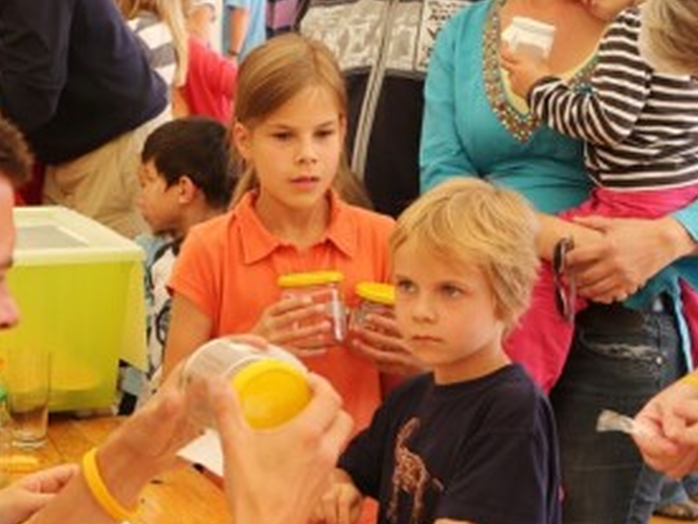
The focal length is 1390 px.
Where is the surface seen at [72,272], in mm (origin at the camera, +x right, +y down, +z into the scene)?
(-578, 21, 2894)

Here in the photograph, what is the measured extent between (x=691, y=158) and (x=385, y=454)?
779 mm

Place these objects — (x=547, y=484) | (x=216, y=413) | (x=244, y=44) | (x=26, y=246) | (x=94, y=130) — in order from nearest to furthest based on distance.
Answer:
(x=216, y=413) → (x=547, y=484) → (x=26, y=246) → (x=94, y=130) → (x=244, y=44)

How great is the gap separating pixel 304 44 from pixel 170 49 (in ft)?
6.67

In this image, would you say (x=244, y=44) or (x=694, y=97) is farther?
(x=244, y=44)

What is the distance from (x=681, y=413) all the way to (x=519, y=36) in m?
1.01

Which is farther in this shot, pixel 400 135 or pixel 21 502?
pixel 400 135

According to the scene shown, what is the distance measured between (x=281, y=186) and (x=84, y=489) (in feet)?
3.50

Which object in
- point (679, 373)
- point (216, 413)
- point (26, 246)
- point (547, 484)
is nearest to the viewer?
point (216, 413)

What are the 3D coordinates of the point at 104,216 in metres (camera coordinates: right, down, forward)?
(-0.71, -0.13, 4.04)

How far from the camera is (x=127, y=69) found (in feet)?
13.0

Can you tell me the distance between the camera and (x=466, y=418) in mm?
2126

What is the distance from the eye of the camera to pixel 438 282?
2.18 metres

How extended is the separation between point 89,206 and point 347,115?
4.54 ft

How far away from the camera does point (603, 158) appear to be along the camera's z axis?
248cm

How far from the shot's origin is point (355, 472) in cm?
232

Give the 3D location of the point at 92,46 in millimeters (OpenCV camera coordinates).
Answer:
(-713, -597, 3856)

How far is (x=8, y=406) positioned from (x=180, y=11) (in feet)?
7.54

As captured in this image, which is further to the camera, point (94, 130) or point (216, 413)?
point (94, 130)

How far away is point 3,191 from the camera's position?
45.9 inches

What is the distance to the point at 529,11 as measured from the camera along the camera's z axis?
259 centimetres

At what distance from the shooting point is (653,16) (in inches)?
63.0

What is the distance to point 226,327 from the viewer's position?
8.42 feet
